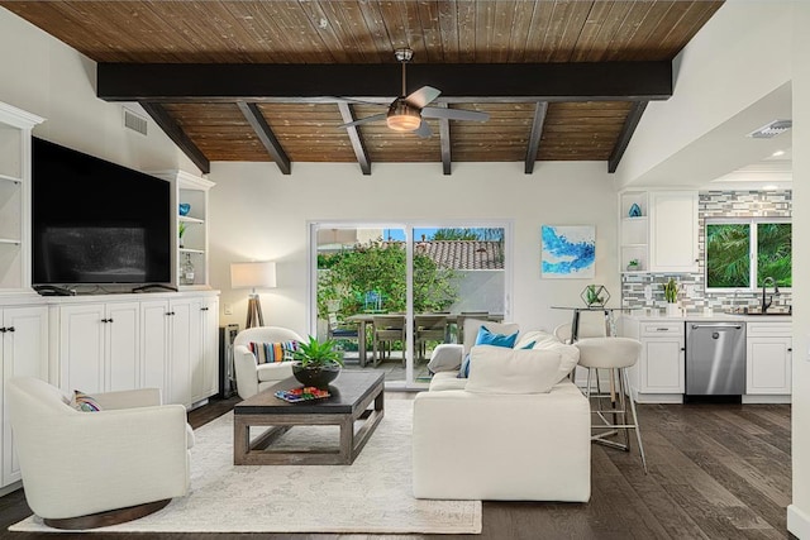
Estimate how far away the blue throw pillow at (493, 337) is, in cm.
571.5
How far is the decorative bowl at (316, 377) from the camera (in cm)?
477.0
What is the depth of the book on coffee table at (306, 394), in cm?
466.8
